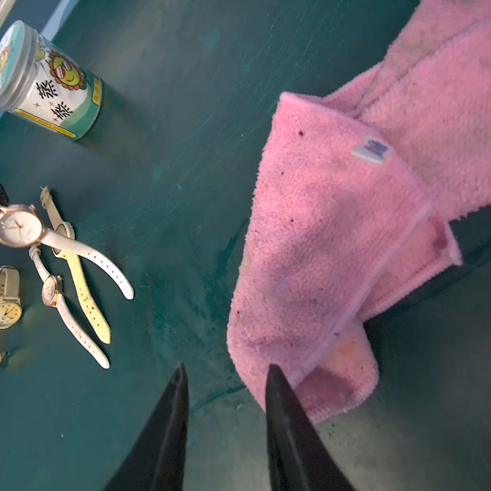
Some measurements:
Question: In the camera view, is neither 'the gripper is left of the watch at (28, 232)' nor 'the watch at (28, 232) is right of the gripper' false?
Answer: no

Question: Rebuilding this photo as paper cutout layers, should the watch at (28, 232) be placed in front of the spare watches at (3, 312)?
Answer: yes

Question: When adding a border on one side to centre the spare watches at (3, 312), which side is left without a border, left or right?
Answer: right

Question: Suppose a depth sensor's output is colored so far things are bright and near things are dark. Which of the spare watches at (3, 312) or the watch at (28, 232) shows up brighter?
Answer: the spare watches

